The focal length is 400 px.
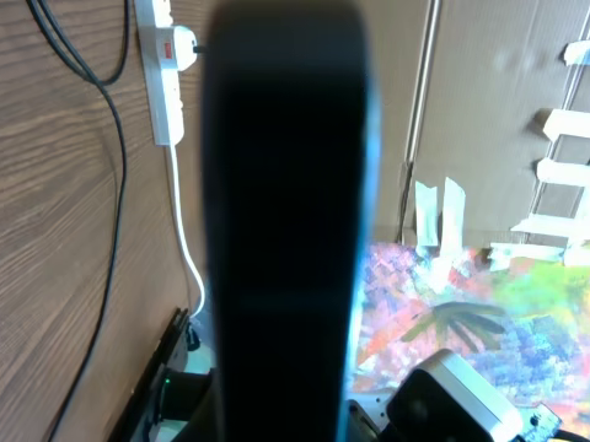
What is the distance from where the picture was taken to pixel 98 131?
0.40m

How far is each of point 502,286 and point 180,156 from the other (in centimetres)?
92.0

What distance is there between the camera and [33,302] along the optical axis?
31.8 centimetres

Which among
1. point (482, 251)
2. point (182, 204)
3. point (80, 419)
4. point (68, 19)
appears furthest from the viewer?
point (482, 251)

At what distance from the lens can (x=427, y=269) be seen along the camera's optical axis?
1089mm

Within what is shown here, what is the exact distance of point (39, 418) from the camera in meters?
0.33

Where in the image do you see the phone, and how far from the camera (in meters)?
(282, 221), 0.052 meters

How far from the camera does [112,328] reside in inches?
17.86

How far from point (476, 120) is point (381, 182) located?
0.24m

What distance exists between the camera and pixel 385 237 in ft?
3.43

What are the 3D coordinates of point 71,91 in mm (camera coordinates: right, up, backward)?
(-203, 118, -355)

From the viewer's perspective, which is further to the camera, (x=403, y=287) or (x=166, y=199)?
(x=403, y=287)

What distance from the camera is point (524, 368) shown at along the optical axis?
1.23m

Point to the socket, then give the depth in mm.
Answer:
[167,74], 509 mm

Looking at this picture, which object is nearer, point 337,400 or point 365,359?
point 337,400

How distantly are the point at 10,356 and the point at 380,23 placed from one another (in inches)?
32.84

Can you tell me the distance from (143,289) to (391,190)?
65.3cm

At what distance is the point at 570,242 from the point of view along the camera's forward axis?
1.02m

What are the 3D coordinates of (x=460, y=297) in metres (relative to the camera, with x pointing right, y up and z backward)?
(0.459, -0.214, -1.125)
